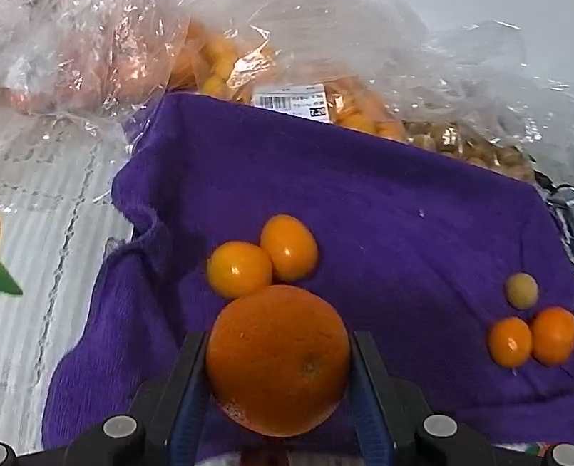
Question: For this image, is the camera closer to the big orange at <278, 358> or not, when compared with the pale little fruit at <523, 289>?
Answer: yes

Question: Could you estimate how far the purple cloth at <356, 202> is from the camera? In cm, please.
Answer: 31.5 cm

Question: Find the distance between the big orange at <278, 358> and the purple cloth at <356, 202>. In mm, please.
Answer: 225 mm

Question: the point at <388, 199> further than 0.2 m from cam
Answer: yes

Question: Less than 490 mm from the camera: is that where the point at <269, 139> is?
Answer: yes

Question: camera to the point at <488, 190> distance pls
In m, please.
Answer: 0.349 m

